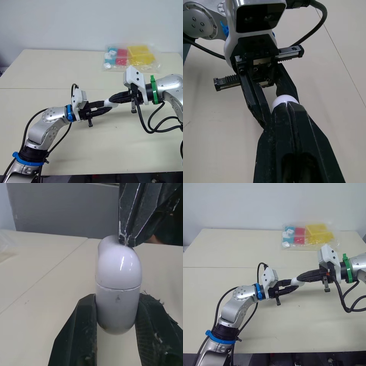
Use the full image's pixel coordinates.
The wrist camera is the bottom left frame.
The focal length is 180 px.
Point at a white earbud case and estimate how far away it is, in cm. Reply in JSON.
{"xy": [118, 290], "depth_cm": 7.2}
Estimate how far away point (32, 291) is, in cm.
32.8
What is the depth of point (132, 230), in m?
0.078
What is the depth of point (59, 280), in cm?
36.5
